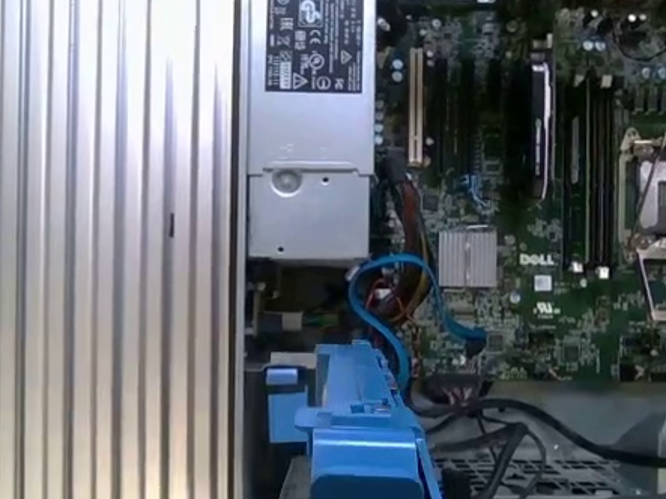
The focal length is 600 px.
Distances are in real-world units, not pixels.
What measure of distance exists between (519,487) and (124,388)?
302mm

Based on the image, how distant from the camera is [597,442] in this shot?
462 millimetres

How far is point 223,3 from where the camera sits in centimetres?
49.0

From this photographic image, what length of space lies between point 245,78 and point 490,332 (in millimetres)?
266

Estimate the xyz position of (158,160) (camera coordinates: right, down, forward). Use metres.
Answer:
(-0.139, -0.071, 0.476)

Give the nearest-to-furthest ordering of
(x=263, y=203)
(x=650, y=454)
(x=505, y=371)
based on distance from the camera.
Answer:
(x=263, y=203), (x=650, y=454), (x=505, y=371)

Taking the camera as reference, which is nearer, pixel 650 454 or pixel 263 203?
pixel 263 203

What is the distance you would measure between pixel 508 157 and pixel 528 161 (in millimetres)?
66

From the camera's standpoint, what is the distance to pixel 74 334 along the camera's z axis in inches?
18.03

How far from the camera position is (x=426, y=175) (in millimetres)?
461

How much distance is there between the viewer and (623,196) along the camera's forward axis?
1.529ft

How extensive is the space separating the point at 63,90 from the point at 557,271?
1.351ft

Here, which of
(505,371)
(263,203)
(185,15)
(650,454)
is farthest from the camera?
(185,15)

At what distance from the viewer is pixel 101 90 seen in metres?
0.48

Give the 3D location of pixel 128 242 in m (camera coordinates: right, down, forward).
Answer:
(-0.163, -0.005, 0.469)

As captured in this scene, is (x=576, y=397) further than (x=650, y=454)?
Yes

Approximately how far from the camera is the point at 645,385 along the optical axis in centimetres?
46.7

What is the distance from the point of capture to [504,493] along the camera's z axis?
1.231ft

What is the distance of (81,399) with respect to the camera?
1.491ft

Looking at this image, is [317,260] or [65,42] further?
[65,42]

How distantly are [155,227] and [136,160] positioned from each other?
56 millimetres

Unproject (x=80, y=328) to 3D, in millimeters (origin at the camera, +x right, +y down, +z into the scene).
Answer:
(-200, 62, 459)

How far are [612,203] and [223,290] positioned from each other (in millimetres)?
306
